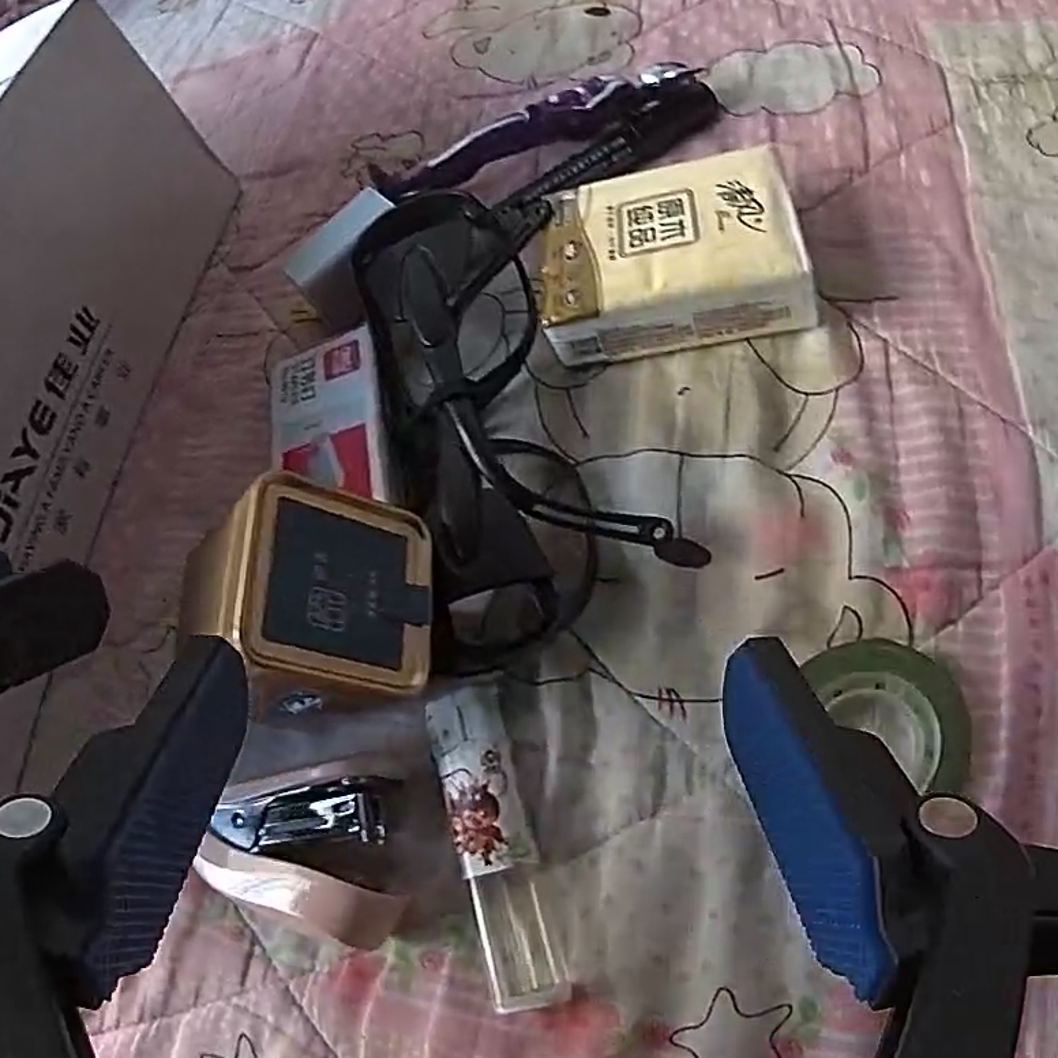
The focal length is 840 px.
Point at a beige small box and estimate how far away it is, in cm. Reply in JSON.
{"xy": [670, 257], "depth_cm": 21.8}
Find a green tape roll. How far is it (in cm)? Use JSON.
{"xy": [896, 694], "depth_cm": 16.5}
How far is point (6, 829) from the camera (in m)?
0.07
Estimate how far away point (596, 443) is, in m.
0.23
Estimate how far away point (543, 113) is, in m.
0.27
